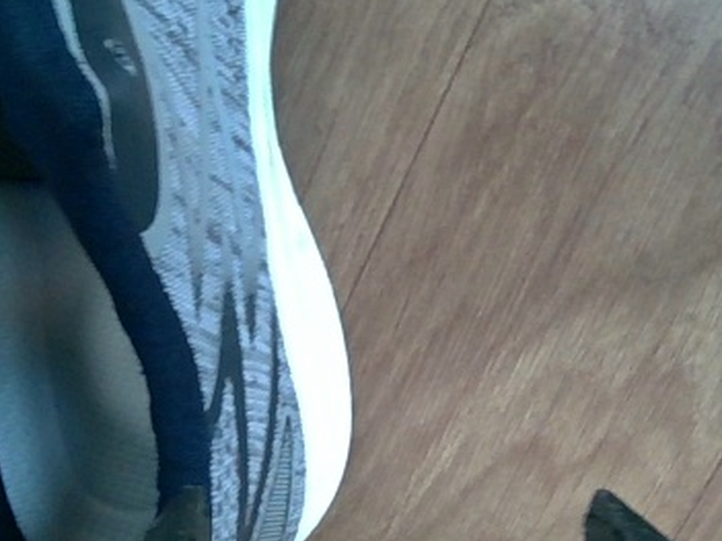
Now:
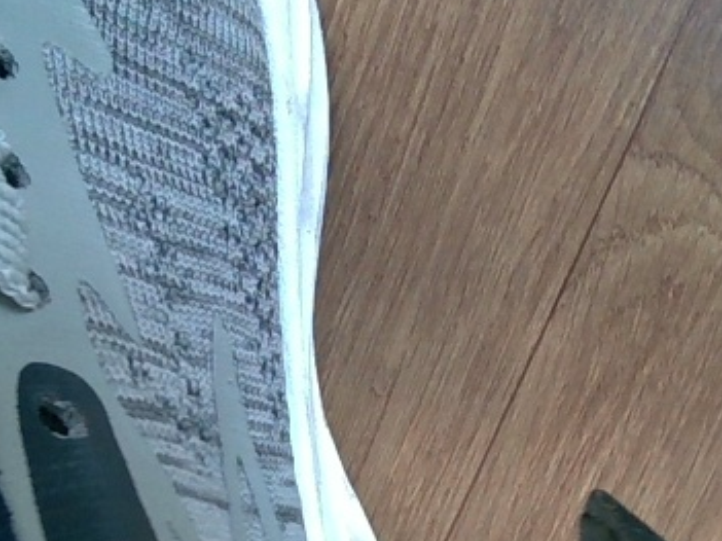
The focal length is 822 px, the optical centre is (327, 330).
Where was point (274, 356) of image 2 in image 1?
[238, 40]
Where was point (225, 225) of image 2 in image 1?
out of view
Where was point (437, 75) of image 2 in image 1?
out of view
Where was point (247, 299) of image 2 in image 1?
out of view
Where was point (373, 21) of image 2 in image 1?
out of view
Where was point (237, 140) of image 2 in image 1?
out of view
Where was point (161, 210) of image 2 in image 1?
out of view
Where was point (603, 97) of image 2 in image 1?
out of view
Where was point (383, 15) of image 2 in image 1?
out of view
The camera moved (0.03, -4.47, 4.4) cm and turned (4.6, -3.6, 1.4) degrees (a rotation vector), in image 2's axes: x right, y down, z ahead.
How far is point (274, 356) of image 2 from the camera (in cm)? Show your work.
Match in image 1: (238, 40)
Lens distortion: small
With the camera's turn undone = (238, 40) rotated by (-4.6, 3.6, -1.4) degrees = (285, 115)
Disparity in y = 115 − 356 = -241 px
Pixels from centre = 115 − 330 = -215 px
Depth = (focal length × move down − pixels from centre × move ahead) ÷ disparity = (822 × (-4.47) − (-215) × 4.4) ÷ (-241) = (-3674.34 − (-946)) ÷ (-241) = -2728.34 ÷ (-241) = 11.3 cm
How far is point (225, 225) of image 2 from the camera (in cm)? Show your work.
Match in image 1: out of view, so can't triangulate
Depth by eye ≈ 10.8 cm
